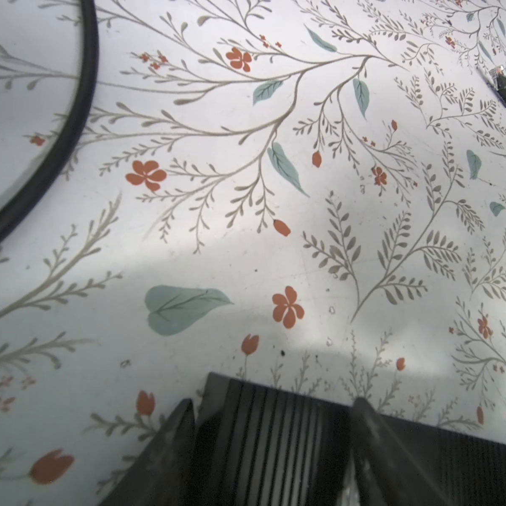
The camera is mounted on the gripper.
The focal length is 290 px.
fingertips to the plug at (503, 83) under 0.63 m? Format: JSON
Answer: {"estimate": true}
